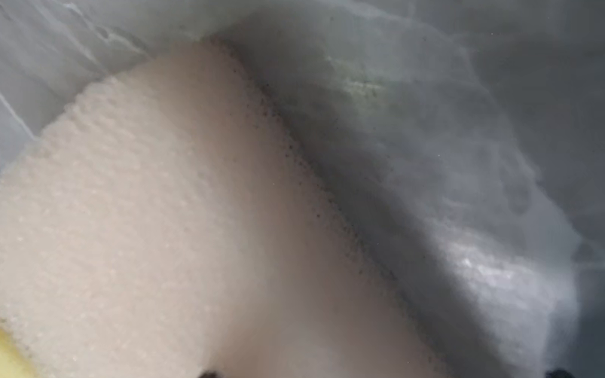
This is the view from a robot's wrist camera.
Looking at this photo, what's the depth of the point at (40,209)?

about 0.103 m

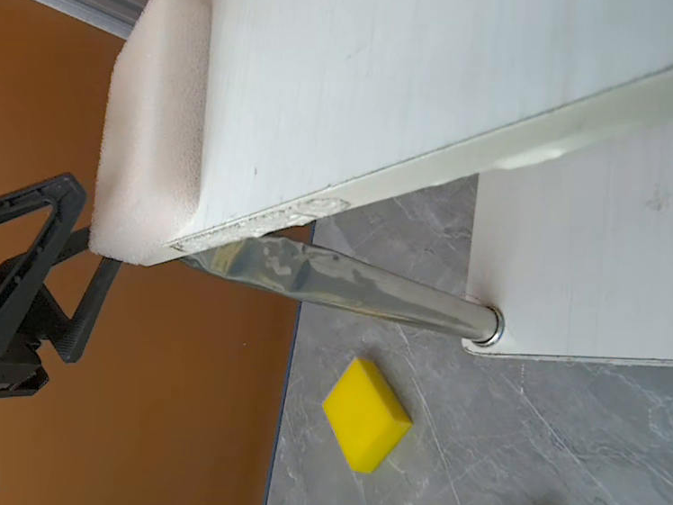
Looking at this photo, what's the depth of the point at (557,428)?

about 0.503 m

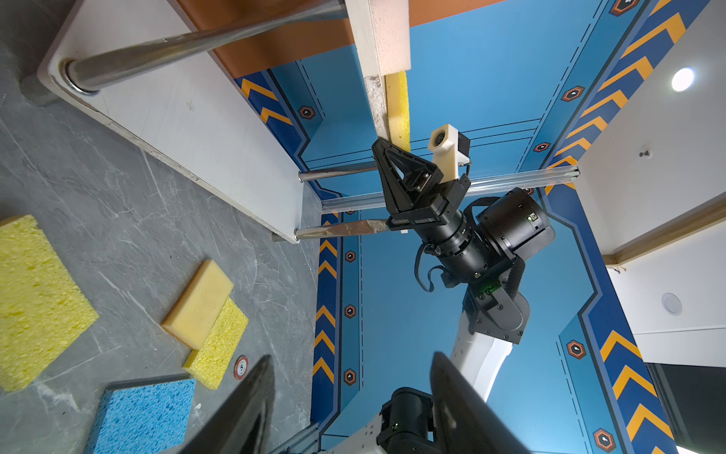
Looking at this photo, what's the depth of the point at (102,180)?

about 0.311 m

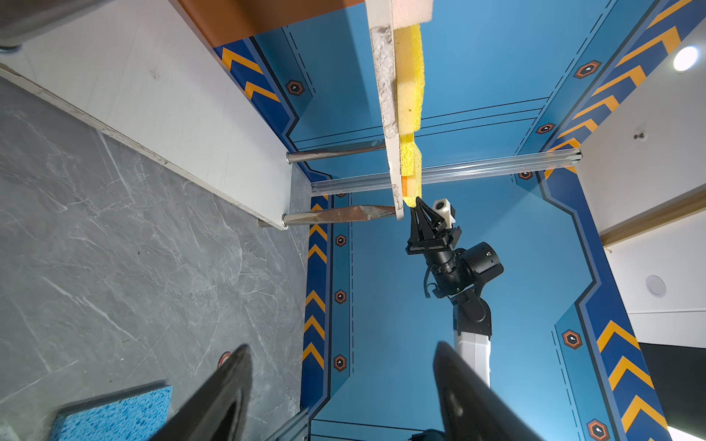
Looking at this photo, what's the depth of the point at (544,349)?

about 0.698 m

